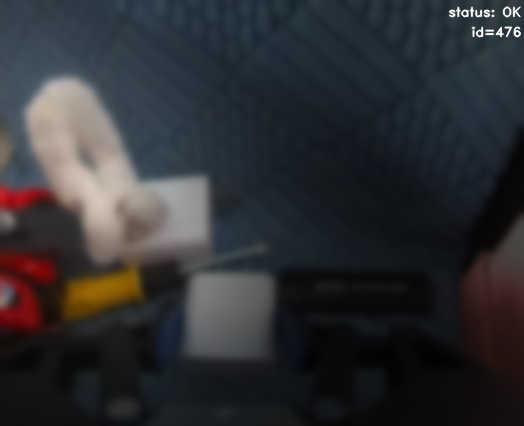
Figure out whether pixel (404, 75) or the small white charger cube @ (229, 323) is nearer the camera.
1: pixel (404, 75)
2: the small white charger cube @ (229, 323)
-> 2
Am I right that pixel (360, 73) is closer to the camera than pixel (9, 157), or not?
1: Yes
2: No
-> 1
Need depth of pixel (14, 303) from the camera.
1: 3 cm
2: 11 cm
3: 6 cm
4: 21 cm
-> 2
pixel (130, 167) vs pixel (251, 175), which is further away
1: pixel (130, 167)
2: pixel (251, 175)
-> 2
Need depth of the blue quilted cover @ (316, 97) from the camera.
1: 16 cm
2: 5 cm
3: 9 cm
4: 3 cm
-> 1
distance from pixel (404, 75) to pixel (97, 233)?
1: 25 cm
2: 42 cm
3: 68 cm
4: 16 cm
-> 4
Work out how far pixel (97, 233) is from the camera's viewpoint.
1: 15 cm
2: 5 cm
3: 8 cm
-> 1
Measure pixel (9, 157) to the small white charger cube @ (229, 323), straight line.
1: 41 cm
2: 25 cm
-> 2
